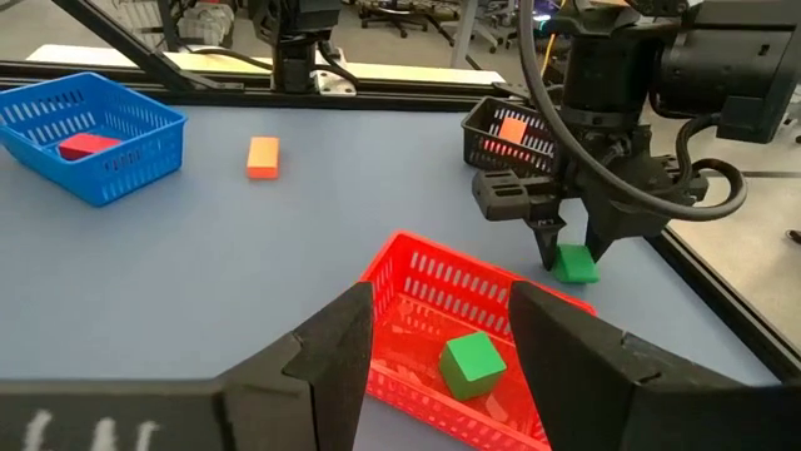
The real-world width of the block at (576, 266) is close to 3.7 centimeters.
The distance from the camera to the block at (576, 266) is 36.3 centimeters.
